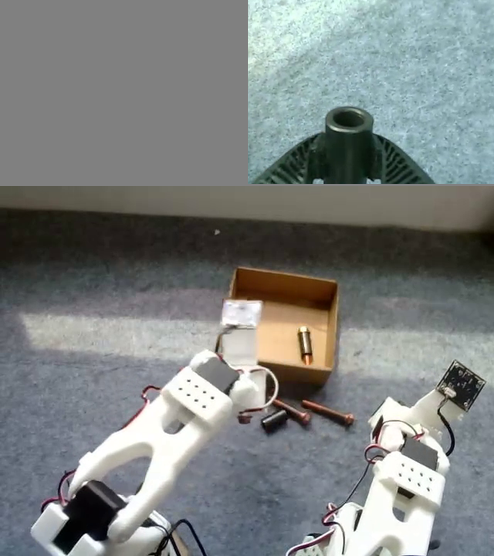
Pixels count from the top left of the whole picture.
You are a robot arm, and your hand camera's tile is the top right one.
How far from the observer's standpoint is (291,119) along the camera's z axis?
0.18 meters

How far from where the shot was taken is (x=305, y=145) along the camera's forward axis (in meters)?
0.12

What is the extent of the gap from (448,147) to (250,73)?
0.434ft

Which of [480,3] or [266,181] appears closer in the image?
[266,181]

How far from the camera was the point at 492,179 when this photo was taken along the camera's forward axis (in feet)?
0.53

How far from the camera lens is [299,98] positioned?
0.18m

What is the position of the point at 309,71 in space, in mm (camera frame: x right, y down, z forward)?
(-39, -13, 183)

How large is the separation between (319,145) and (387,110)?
0.212 feet

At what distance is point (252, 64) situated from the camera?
0.617 feet

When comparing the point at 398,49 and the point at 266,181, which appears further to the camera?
the point at 398,49

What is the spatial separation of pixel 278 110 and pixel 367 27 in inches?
3.04

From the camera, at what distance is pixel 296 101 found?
0.18 metres

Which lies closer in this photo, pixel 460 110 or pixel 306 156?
pixel 306 156

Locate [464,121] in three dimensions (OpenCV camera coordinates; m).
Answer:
(0.054, 0.017, 0.168)

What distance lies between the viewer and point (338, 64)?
18.2cm

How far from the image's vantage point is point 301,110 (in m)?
0.18
